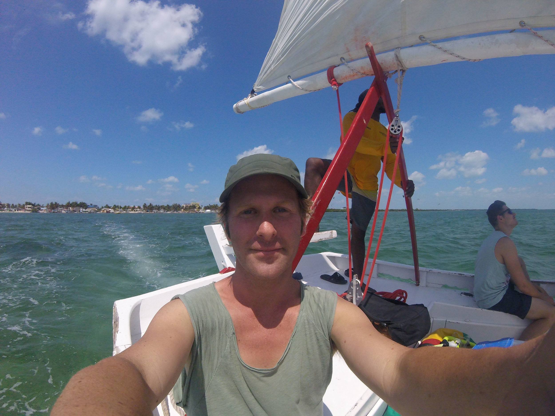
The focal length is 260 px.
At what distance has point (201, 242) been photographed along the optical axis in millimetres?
12320

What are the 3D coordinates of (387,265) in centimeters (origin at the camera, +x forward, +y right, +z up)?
(427, 178, -94)

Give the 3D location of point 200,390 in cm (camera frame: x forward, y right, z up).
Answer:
(99, -29, -69)

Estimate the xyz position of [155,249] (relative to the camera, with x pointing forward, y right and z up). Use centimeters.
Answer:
(1026, -474, -161)

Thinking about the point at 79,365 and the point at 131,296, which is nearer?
the point at 79,365

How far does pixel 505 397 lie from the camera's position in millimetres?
538

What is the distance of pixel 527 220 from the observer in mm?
35969

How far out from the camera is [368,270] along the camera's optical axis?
14.2 feet

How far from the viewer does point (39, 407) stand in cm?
233

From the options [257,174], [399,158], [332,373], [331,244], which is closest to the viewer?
[257,174]

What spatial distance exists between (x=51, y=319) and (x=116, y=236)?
12095 mm

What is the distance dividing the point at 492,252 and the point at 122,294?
20.0ft

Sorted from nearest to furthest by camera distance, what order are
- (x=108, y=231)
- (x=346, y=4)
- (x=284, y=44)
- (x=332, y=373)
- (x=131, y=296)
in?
(x=332, y=373), (x=346, y=4), (x=284, y=44), (x=131, y=296), (x=108, y=231)

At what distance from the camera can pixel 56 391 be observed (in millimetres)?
2510

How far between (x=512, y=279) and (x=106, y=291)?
6.64m

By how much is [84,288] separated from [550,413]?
22.4 ft

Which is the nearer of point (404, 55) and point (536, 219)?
point (404, 55)

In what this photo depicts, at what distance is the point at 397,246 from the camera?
9562 mm

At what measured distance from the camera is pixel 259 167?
1.08 metres

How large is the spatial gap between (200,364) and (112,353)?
9.30 ft

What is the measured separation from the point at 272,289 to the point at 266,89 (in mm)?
4673

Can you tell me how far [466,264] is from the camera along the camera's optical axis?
720 cm
